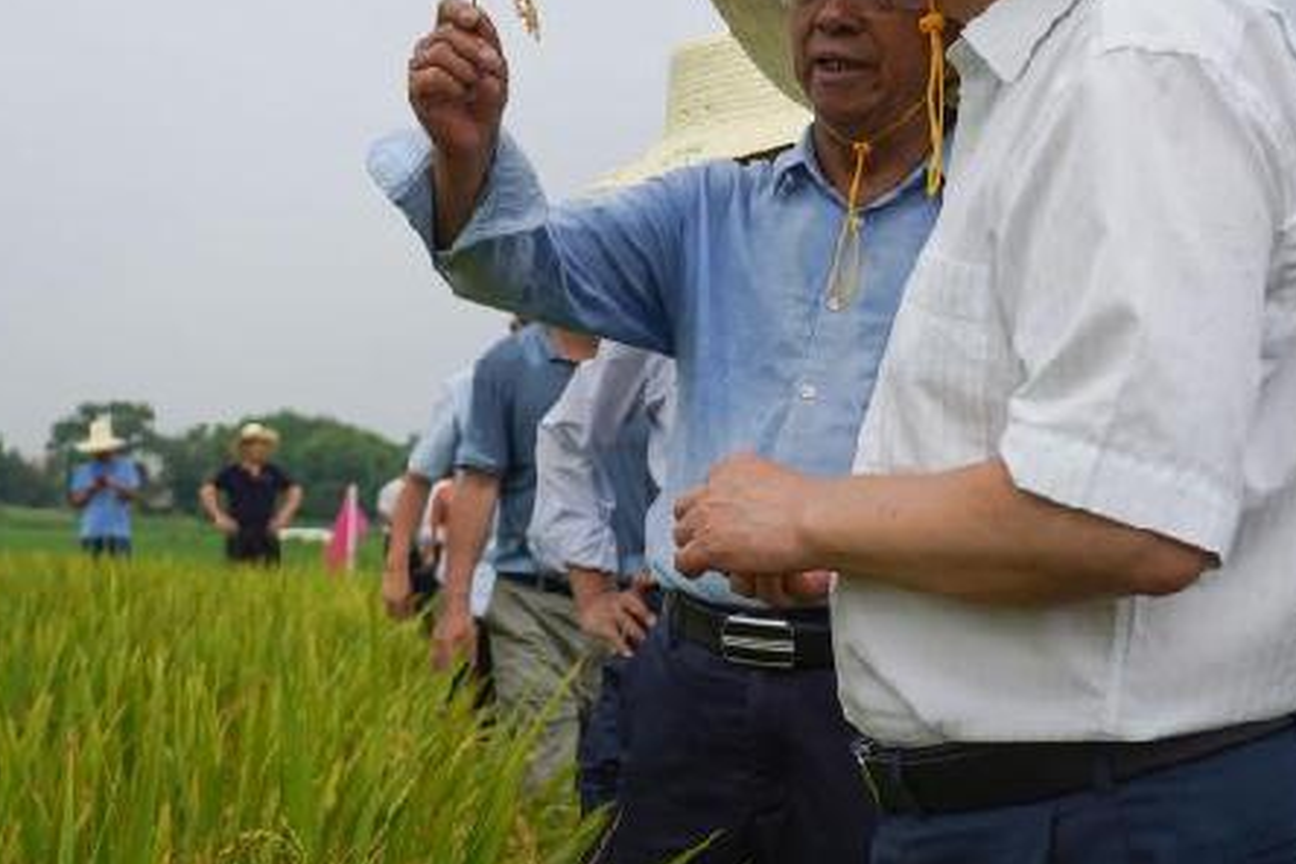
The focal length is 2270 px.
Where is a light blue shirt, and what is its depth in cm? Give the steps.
Position in the image: (693, 293)
Opposite edges: (372, 170), (880, 363)
Size in pixels = √((880 − 372)² + (363 − 170)²) = 543 px
Actual size ≈ 52.9 cm
Depth = focal length × actual size / size in pixels = 2270 × 52.9 / 543 = 221.1 cm
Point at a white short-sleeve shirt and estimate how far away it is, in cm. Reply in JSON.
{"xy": [1134, 360], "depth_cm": 139.4}
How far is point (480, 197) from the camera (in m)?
2.015
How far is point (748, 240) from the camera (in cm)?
225.2
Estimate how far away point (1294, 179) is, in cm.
146.3
